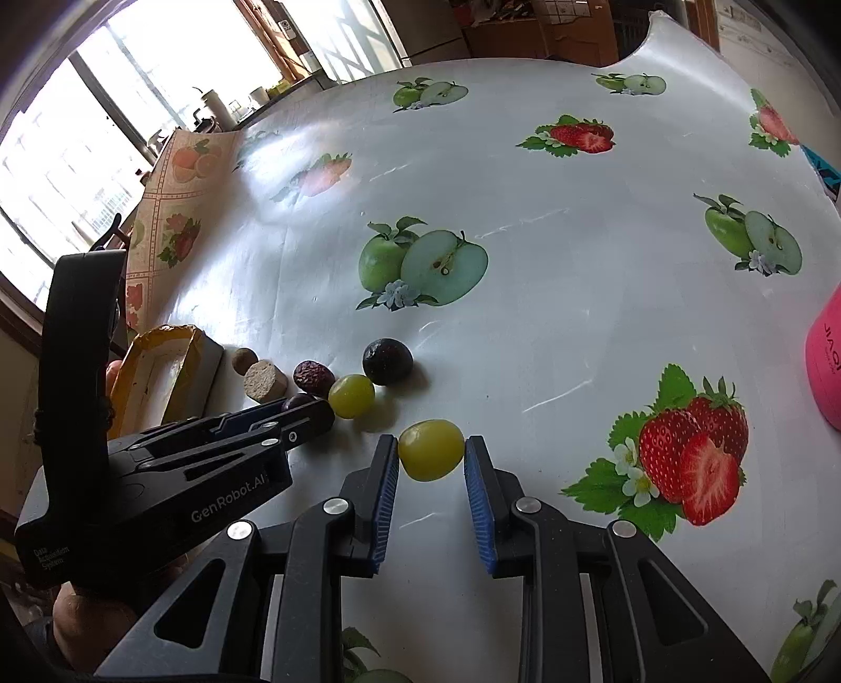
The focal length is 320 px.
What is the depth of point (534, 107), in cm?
24.2
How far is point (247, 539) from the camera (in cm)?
6.2
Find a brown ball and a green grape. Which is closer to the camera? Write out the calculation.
Brown ball: pixel (243, 359), depth ≈ 22.0 cm
Green grape: pixel (351, 394), depth ≈ 16.8 cm
Comparison: 16.8 < 22.0
Closer to the camera: green grape
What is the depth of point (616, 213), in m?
0.174
